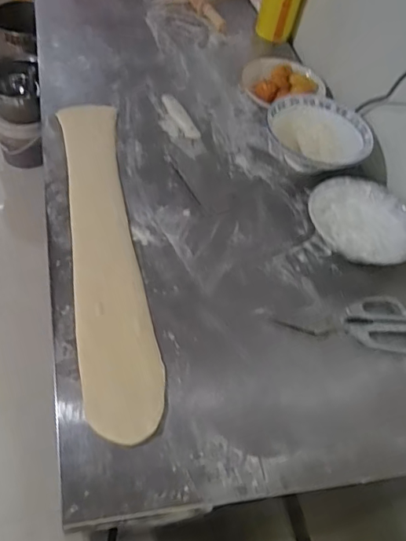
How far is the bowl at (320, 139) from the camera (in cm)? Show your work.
Opposite edges: (267, 136), (373, 136)
Actual size ≈ 20.0 cm
Apparent size = 373 − 267 = 106 px
Focal length ≈ 500 px
Distance from the camera = focal length × actual size ÷ apparent size = 500 × 20.0 ÷ 106 = 94.3 cm
